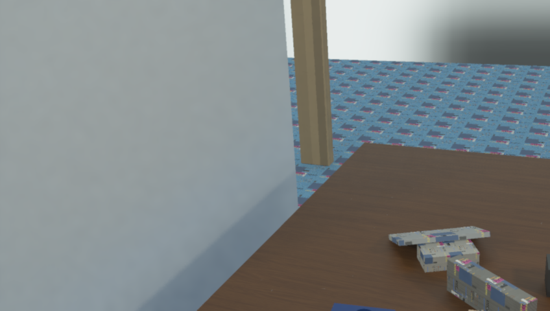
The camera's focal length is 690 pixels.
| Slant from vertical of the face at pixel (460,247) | 90° |
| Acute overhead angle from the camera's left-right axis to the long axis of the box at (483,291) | 62° |
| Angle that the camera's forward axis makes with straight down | 69° |
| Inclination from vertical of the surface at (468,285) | 0° |
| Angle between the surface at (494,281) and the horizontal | 0° |
